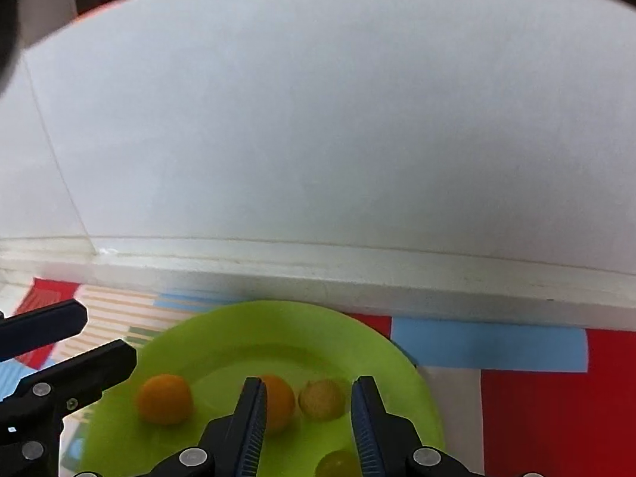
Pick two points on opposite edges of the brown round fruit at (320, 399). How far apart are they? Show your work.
Real size ≈ 2.5 cm
Endpoints: (317, 380), (325, 421)
Size in pixels = √((325 − 317)² + (421 − 380)²) = 42 px
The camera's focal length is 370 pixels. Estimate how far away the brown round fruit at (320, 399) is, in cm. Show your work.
Depth = focal length × real size / size in pixels = 370 × 2.5 / 42 = 22.0 cm
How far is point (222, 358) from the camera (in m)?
0.249
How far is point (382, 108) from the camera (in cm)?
18.0
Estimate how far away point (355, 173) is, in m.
0.212
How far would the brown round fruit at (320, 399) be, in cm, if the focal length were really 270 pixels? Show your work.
Depth = focal length × real size / size in pixels = 270 × 2.5 / 42 = 16.1 cm
